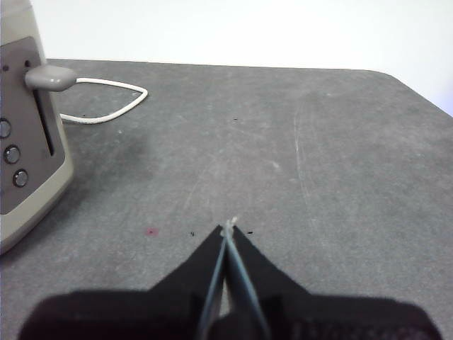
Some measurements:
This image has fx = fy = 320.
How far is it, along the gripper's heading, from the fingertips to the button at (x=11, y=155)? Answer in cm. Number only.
10.5

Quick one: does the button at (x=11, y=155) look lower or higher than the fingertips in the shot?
higher

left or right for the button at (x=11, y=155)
left

